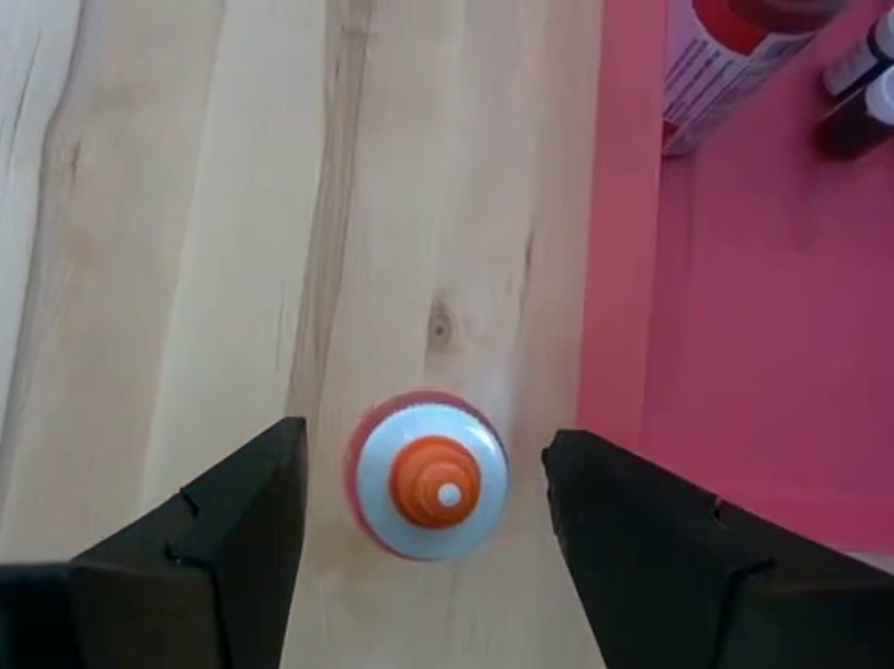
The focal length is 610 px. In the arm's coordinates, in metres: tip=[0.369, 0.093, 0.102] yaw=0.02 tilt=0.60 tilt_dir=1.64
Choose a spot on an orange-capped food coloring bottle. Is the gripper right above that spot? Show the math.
Orange-capped food coloring bottle: pixel (429, 475)
Spot straight below the gripper: (434, 448)
Error right in the picture ≈ -0.001 m
Error up in the picture ≈ -0.005 m
Picture right, in the arm's axes = (cos(yaw), sin(yaw)) = (cos(0.02), sin(0.02)) = (1.000, 0.020)
Picture up, in the arm's axes = (-sin(yaw), cos(yaw)) = (-0.020, 1.000)
Move = error right × picture right + error up × picture up = -0.001 × (1.000, 0.020) + (-0.005) × (-0.020, 1.000) = (-0.001, -0.005) m
New position = tip + move = (0.369, 0.093) + (-0.001, -0.005) = (0.368, 0.088) m
Distance to move = √((-0.001)² + (-0.005)²) = 0.005 m
Lined up (within 0.02 m)? 0.005 < 0.02, so yes
